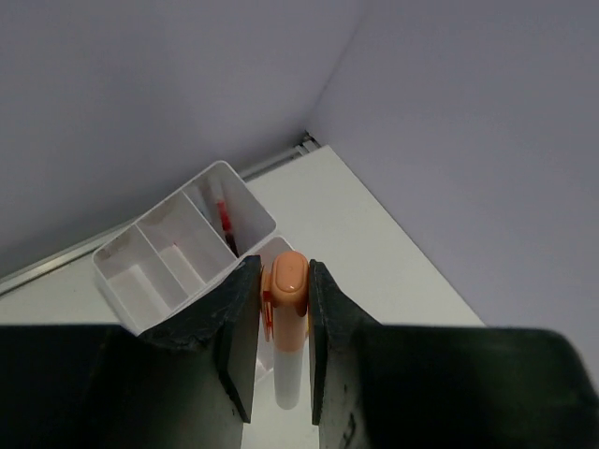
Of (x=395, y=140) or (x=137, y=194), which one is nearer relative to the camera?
(x=137, y=194)

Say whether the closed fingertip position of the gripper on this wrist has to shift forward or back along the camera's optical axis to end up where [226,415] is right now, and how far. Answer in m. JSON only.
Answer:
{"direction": "back", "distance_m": 0.066}

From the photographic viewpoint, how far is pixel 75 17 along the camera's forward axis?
0.247m

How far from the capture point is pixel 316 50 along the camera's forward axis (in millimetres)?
483

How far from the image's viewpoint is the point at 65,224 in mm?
414

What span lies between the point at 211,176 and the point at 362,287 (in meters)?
0.270

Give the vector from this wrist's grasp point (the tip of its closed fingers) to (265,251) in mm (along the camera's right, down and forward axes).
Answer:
(-27, 6, 205)

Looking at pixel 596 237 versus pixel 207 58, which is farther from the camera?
pixel 596 237

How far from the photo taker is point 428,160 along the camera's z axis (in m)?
0.517

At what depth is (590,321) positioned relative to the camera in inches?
17.88

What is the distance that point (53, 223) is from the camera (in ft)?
1.314

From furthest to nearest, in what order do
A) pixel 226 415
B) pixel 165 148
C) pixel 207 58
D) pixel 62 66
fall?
1. pixel 165 148
2. pixel 207 58
3. pixel 62 66
4. pixel 226 415

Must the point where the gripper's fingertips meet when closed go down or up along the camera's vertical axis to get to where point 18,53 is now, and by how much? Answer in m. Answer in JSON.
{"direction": "up", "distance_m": 0.132}

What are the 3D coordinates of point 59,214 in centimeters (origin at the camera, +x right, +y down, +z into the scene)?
(-26.1, -1.4, 39.5)

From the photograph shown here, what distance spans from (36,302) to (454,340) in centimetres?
44.3

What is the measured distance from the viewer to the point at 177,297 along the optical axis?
357mm

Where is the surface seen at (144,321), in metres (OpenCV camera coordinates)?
(-0.161, 0.097, 0.380)

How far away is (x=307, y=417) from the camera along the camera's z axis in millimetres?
411

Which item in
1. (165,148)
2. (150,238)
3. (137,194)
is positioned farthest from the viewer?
(137,194)

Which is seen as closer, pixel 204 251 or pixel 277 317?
pixel 277 317

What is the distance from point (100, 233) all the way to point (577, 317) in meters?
0.612

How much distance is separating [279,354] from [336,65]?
500 mm

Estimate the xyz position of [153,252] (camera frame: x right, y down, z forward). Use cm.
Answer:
(-13.9, 2.3, 34.9)

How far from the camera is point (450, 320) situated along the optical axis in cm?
55.0

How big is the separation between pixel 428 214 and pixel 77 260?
0.471m

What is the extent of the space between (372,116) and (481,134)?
0.527ft

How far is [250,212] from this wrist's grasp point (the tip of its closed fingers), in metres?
0.232
